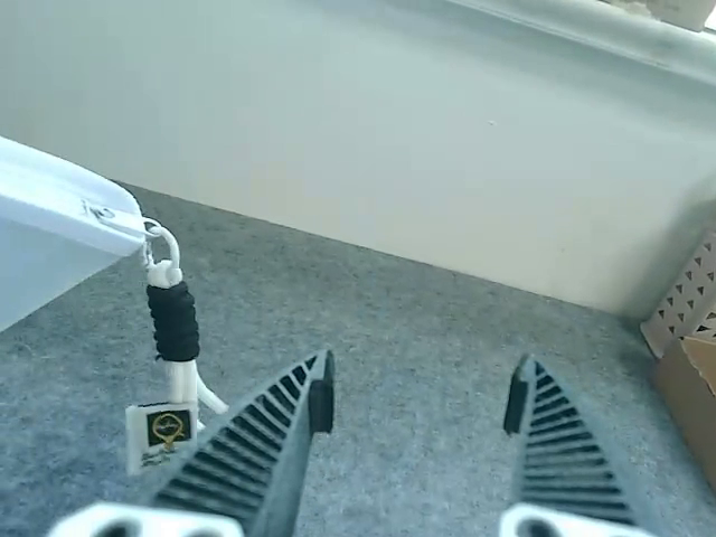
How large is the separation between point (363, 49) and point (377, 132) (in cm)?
7.0

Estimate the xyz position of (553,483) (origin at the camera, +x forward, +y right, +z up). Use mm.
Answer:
(87, 31, -37)

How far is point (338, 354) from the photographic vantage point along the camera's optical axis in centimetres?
37.8

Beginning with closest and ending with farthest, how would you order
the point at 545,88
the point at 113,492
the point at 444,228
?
the point at 113,492, the point at 545,88, the point at 444,228

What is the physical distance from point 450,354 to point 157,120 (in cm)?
33.9

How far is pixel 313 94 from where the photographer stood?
443 millimetres

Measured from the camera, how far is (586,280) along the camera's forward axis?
519 mm

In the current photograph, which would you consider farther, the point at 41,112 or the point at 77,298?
the point at 41,112

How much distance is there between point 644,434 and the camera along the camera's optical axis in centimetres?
39.5

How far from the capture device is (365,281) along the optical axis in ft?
1.518

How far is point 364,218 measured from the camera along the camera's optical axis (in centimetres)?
50.5

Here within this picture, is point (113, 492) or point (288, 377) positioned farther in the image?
point (113, 492)

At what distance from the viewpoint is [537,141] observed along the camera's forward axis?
1.464 ft

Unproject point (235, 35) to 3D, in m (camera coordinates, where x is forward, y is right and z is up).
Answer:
(0.421, -0.112, 0.195)

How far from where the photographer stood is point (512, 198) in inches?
18.79

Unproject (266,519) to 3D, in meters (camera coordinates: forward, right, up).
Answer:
(0.081, -0.017, -0.040)

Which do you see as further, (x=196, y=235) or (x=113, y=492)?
(x=196, y=235)

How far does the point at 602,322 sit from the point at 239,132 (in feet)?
1.316

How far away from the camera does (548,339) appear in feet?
1.521

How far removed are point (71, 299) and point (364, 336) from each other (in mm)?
212

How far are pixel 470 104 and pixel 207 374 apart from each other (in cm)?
30.4

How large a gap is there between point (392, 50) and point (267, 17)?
10.4 cm

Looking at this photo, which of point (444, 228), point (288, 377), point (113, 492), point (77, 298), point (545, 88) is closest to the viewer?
point (288, 377)
